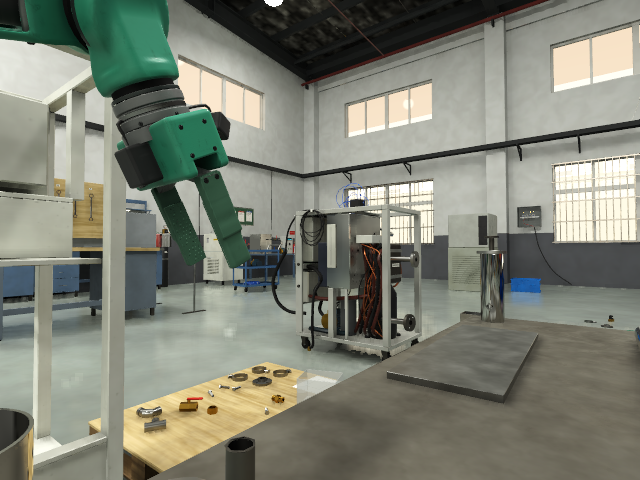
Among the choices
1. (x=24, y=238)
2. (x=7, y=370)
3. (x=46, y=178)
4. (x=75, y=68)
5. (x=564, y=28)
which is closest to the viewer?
(x=24, y=238)

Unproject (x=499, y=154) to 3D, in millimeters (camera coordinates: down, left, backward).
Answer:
(-2046, -4296, -8926)

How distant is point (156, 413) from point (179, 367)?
1.09 meters

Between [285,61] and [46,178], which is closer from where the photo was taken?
[46,178]

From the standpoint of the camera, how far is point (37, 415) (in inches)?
53.86

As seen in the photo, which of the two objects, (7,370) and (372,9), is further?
(372,9)

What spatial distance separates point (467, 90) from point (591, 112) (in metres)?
2.84

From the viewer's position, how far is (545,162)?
8.61 m

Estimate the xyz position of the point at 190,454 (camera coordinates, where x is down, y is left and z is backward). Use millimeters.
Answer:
(738, 445, -1283)

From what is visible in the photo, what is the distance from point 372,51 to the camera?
10961mm

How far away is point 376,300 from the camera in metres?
2.70

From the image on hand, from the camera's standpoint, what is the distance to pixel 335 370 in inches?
99.90

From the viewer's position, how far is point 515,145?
865.2cm

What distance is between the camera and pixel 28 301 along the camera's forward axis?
597.4 centimetres

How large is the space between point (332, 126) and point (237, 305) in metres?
8.45

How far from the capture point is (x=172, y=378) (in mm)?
2388

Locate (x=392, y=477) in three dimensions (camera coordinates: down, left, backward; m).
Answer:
(0.379, -0.116, -0.596)

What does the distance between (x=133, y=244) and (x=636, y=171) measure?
9.46 meters

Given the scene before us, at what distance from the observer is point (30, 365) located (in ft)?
8.74

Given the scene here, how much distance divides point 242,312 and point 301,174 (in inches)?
318.56

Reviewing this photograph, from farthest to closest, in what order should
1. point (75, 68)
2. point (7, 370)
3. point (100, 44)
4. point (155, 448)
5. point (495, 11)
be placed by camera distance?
1. point (495, 11)
2. point (75, 68)
3. point (7, 370)
4. point (155, 448)
5. point (100, 44)

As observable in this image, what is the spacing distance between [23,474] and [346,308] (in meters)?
2.66

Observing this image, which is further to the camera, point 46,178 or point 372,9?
point 372,9
